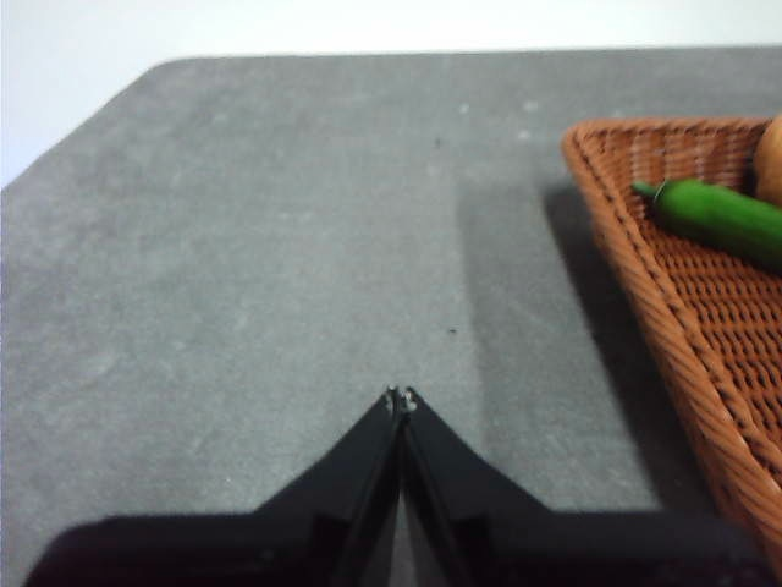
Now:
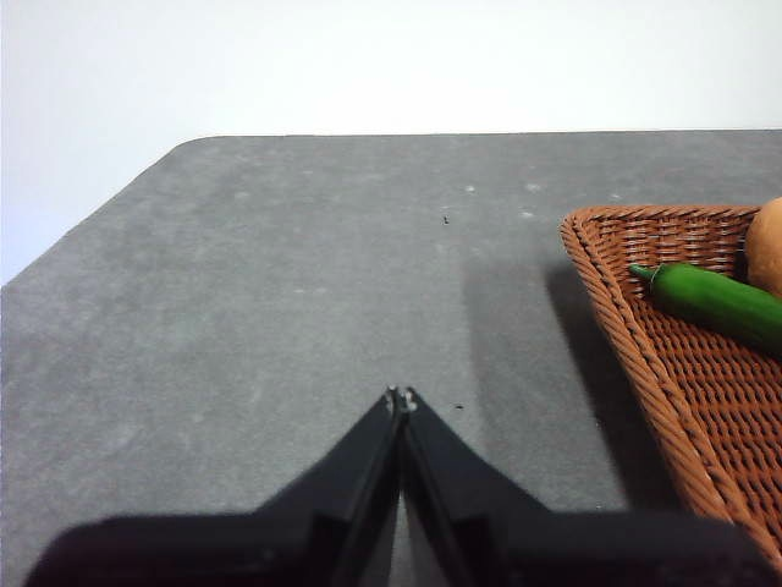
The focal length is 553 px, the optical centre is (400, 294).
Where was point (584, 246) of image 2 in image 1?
[587, 160]
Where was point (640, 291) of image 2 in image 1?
[643, 210]
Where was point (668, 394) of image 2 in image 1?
[674, 309]
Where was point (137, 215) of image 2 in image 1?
[110, 140]
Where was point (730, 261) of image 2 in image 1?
[738, 176]
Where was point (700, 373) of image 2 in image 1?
[704, 293]
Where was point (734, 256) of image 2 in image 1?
[743, 170]
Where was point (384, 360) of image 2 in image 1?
[374, 285]
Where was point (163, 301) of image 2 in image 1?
[140, 228]
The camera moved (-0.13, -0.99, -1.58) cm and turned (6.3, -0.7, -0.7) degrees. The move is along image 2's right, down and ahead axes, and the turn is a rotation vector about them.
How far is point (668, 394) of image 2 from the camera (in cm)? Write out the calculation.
Match in image 1: (674, 309)
Lens distortion: small
Corrected for the turn = (674, 309) rotated by (-6.3, 0.7, 0.7) degrees = (685, 374)
Parallax in y = 374 − 394 = -20 px
Pixels from centre = 374 − 294 = 80 px
Depth = (focal length × move down − pixels from centre × move ahead) / parallax = (553 × (-0.99) − 80 × (-1.58)) / (-20) = (-547.47 − (-126.4)) / (-20) = -421.07 / (-20) = 21.1 cm
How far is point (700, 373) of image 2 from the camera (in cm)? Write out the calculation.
Match in image 1: (704, 293)
Lens distortion: small
Corrected for the turn = (704, 293) rotated by (-6.3, 0.7, 0.7) degrees = (714, 358)
Parallax in y = 358 − 373 = -15 px
Pixels from centre = 358 − 294 = 64 px
Depth = (focal length × move down − pixels from centre × move ahead) / parallax = (553 × (-0.99) − 64 × (-1.58)) / (-15) = (-547.47 − (-101.12)) / (-15) = -446.35 / (-15) = 29.8 cm
